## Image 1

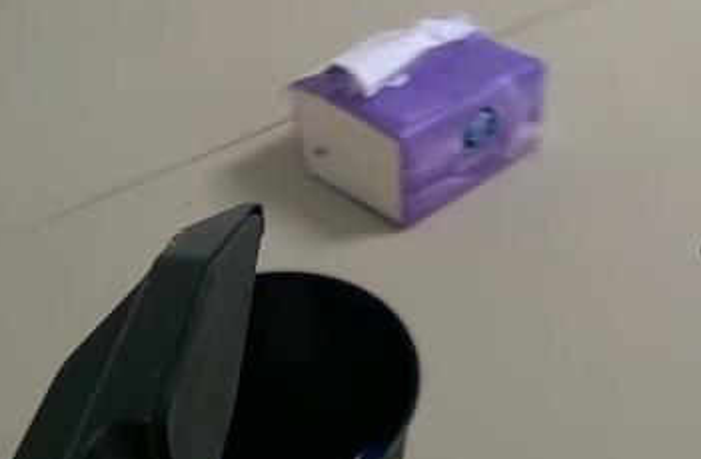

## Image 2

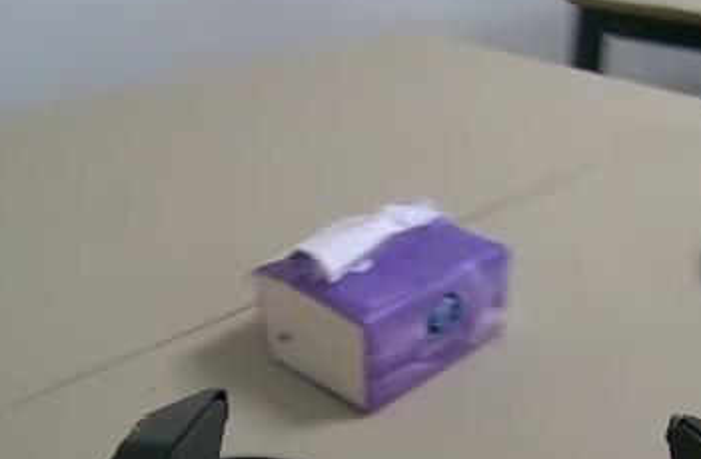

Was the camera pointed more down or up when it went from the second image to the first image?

Down

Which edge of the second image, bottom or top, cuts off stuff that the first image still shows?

Bottom

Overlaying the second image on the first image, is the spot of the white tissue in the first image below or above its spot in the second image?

Above

